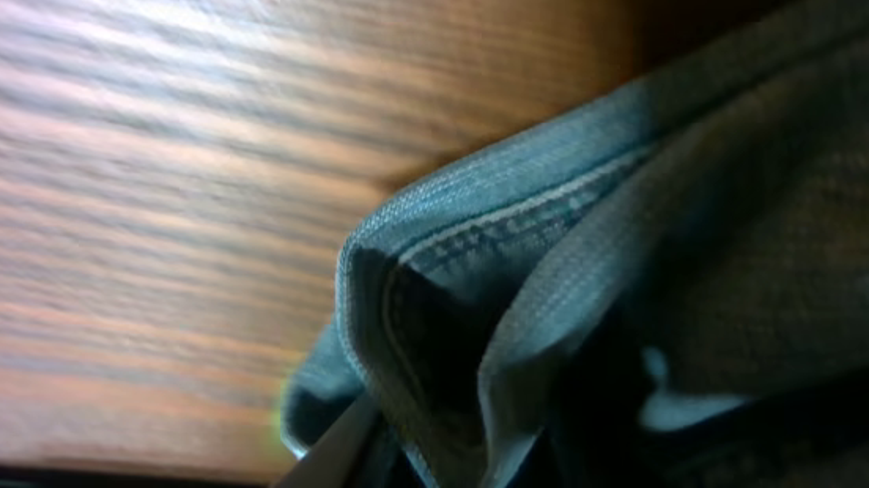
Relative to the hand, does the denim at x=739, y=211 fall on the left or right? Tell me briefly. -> With respect to the fingers, the denim at x=739, y=211 is located on the right.
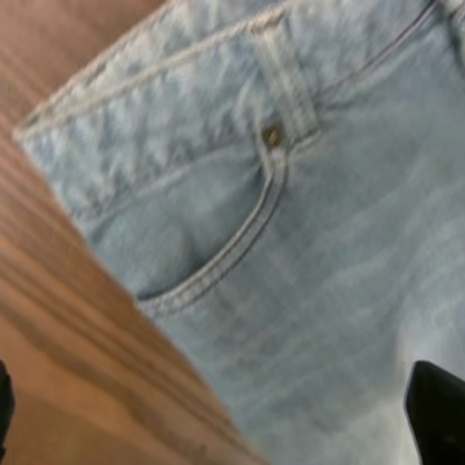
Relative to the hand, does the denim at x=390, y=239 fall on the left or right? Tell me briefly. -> With respect to the fingers, the denim at x=390, y=239 is located on the right.
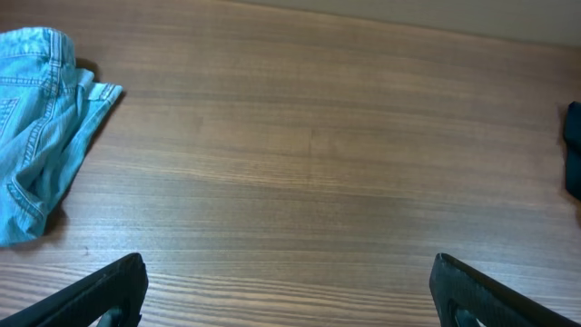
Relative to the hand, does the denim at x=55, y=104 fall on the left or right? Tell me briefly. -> With respect to the fingers, the denim at x=55, y=104 is located on the left.
